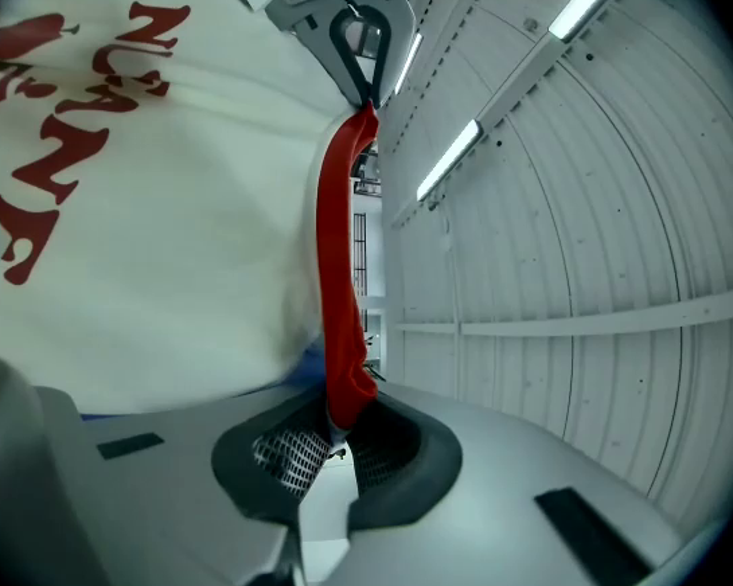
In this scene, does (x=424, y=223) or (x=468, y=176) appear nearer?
(x=468, y=176)

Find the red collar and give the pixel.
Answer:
[338, 276]

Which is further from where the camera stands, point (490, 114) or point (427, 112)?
point (427, 112)

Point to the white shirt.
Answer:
(158, 207)

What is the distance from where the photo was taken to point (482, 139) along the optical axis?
1.683 m

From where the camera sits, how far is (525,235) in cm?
142.5

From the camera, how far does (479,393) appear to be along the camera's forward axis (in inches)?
72.11

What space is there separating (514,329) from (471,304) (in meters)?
0.686

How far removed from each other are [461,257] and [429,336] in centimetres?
116.5

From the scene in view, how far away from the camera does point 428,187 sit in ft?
7.067

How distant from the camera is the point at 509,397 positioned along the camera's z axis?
4.918 feet

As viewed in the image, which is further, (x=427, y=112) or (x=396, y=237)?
(x=396, y=237)

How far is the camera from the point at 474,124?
1.337 m

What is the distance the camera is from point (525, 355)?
55.59 inches

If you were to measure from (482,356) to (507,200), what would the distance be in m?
1.476

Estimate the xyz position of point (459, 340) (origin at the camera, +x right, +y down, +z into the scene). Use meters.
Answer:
(1.044, 0.541, 2.189)

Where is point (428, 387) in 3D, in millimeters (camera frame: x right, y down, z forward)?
(875, 1325, 2692)

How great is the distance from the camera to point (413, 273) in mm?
3249

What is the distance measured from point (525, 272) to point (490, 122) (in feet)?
4.843
